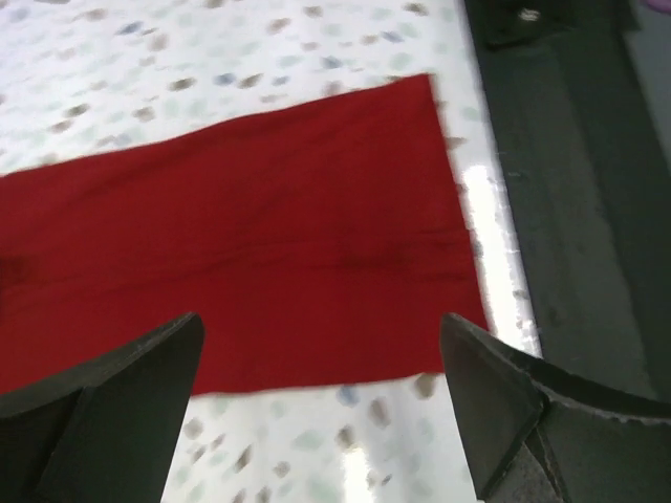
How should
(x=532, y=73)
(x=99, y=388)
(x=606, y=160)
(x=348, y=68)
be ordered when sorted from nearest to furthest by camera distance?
(x=99, y=388)
(x=606, y=160)
(x=532, y=73)
(x=348, y=68)

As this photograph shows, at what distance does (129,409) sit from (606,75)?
1.223 ft

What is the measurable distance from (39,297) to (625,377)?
1.538 ft

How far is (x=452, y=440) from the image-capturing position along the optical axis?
0.280 m

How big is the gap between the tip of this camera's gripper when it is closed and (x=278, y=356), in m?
0.181

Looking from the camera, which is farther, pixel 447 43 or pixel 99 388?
pixel 447 43

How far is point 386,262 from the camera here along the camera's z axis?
0.316 metres

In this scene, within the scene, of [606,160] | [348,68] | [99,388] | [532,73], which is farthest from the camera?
[348,68]

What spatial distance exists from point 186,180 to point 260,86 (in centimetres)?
11.1

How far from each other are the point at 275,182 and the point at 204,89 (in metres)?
0.129

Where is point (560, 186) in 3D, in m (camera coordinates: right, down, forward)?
(0.161, -0.051, 0.300)

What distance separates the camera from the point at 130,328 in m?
0.342

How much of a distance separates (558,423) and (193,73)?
428mm

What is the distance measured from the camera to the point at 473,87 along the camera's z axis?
335 mm

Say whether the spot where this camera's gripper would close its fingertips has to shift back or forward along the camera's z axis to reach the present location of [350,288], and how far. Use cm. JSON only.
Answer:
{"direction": "forward", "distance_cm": 16.8}

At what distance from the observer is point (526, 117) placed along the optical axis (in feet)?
1.040

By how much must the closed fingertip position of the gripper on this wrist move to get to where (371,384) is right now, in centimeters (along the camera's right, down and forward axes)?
(3.0, 7.0, 15.1)

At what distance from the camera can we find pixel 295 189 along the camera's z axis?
344mm

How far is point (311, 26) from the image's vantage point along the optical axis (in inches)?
14.99

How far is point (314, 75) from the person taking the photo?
0.368m

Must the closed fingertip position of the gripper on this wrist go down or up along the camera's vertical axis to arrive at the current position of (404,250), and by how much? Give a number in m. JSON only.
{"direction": "up", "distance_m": 0.027}

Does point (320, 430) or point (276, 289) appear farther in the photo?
point (276, 289)

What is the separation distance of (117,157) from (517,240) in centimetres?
36.4

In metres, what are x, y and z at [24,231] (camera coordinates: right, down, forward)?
(-0.305, -0.023, 0.387)

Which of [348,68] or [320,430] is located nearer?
[320,430]

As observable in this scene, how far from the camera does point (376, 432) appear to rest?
291 millimetres

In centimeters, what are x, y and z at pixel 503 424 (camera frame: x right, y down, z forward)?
(3.7, 3.9, 9.2)
